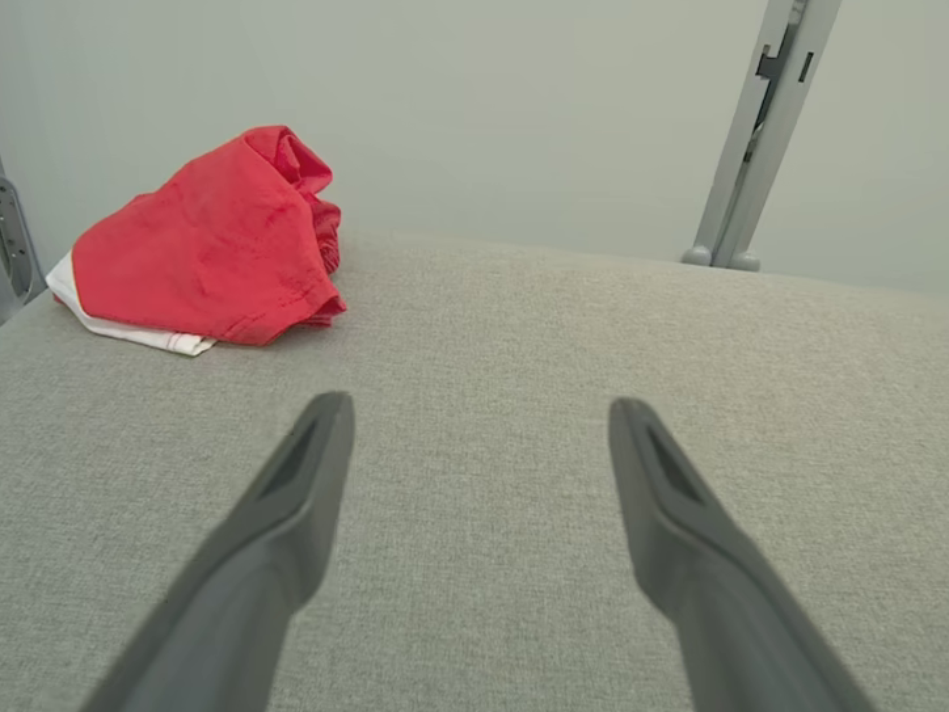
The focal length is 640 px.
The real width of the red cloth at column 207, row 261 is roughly 16.5 centimetres.
